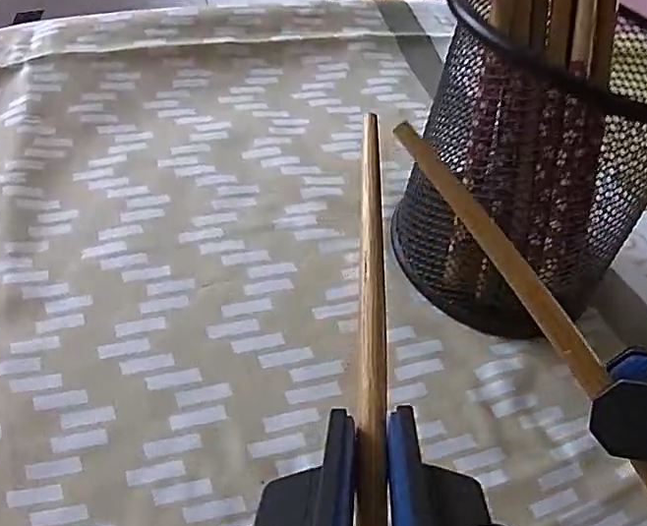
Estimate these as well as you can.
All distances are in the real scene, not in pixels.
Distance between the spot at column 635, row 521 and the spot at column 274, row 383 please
That's roughly 0.118 meters.
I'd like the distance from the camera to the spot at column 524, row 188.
Estimated at 0.159 meters.
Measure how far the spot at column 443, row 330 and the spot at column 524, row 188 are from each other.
That's roughly 0.059 meters.
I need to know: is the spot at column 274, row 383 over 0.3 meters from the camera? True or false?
false
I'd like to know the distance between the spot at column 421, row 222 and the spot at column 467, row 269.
~0.022 meters
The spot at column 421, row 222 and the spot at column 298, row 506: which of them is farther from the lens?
The spot at column 421, row 222 is the farther one.
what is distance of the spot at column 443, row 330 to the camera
Depth: 0.196 meters.
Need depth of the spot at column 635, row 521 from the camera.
Around 0.154 meters.
